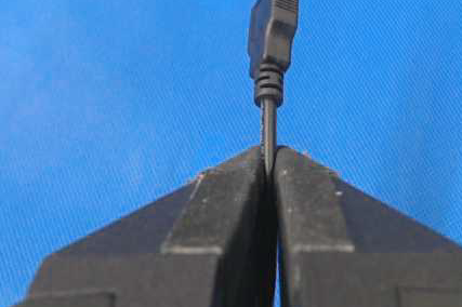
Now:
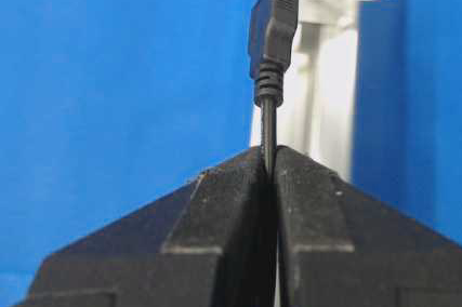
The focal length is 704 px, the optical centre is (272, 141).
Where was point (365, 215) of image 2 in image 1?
on the gripper
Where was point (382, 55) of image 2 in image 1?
out of view
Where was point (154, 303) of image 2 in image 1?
on the gripper
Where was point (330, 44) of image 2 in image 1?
out of view
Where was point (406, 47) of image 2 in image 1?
out of view
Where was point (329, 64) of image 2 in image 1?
out of view
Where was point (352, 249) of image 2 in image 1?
on the gripper
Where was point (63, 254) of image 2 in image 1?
on the gripper
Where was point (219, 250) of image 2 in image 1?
on the gripper
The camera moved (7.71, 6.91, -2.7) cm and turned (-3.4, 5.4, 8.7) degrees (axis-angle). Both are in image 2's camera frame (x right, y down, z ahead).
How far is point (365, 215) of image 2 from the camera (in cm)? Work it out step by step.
Same point in image 1: it moves with the camera, so can't triangulate
Depth ≈ 10.3 cm
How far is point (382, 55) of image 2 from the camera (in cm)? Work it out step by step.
Same point in image 1: out of view, so can't triangulate
Depth ≈ 24.6 cm
